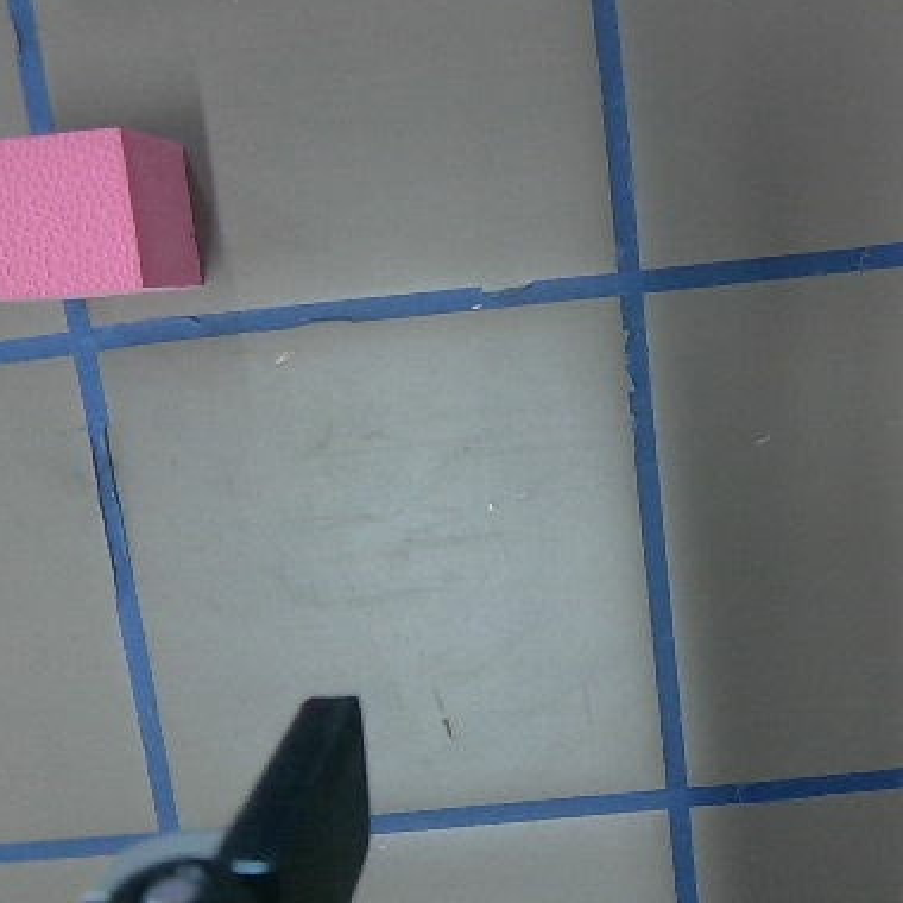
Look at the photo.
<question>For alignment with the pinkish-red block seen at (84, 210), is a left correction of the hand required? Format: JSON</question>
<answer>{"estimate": true}</answer>
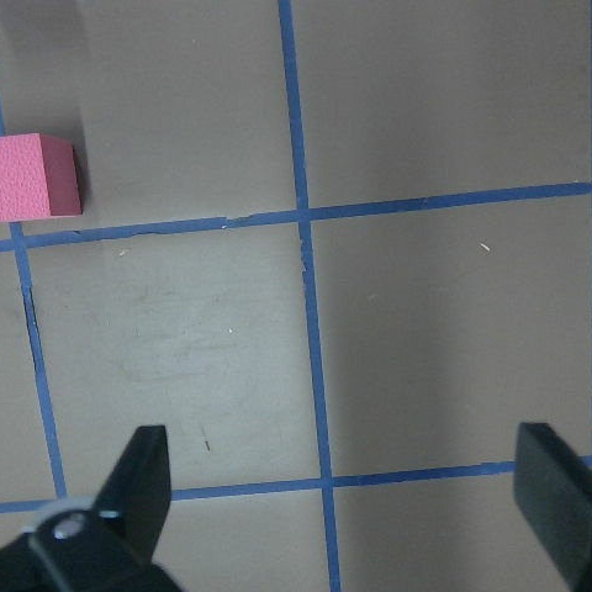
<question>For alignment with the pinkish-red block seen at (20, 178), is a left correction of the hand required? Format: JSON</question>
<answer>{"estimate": true}</answer>
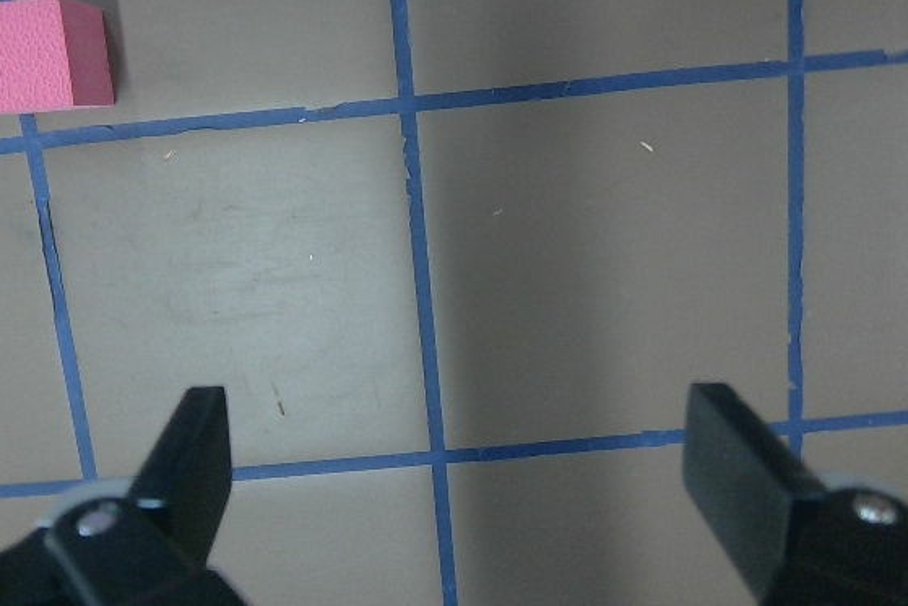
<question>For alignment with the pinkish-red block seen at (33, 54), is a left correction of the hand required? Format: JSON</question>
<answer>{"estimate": true}</answer>
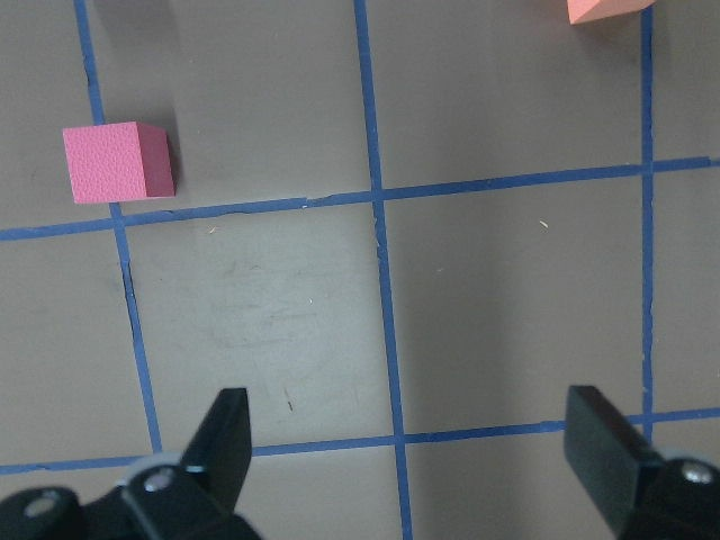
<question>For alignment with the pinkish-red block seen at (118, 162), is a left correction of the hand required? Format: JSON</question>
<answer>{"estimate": true}</answer>
